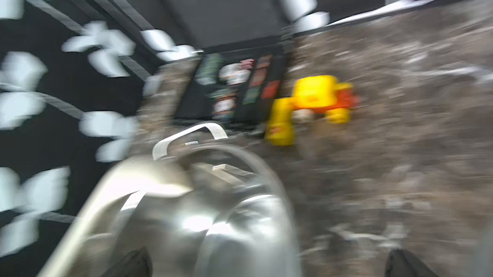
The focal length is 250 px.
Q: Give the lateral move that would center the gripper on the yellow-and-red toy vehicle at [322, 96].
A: Right: 8.9 centimetres
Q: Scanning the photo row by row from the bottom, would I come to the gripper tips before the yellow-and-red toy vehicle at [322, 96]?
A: Yes
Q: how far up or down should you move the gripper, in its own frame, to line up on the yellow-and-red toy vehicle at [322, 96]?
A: Down: 6.9 centimetres
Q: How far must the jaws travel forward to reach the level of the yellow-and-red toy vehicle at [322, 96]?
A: Approx. 31.3 centimetres
